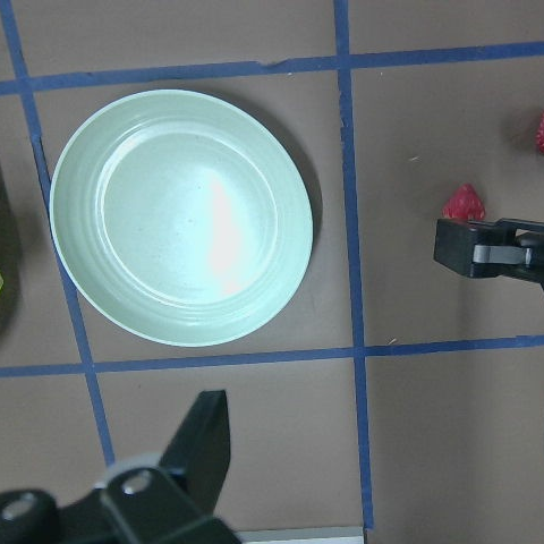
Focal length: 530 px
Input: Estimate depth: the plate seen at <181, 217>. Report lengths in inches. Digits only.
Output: 16.5
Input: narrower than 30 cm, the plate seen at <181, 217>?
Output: Yes.
